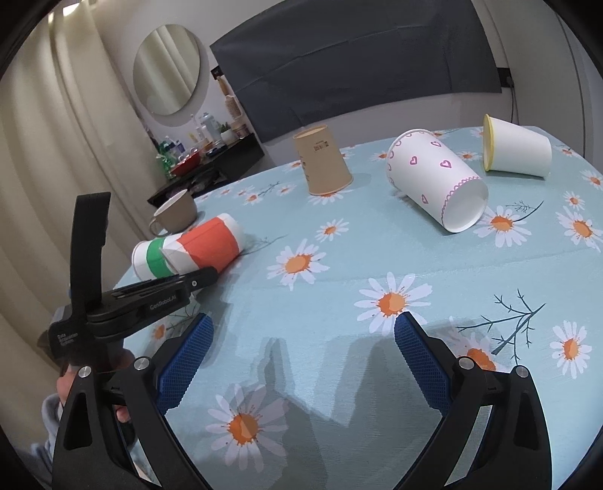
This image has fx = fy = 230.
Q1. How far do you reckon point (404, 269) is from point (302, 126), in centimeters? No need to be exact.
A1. approx. 96 cm

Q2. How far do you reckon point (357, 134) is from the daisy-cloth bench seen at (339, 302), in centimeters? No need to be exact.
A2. approx. 91 cm

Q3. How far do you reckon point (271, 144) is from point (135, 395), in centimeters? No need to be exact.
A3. approx. 115 cm

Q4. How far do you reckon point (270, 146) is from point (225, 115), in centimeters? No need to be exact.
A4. approx. 29 cm

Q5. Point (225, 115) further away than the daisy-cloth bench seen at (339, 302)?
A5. yes

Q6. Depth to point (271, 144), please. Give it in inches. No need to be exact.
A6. approx. 41 in

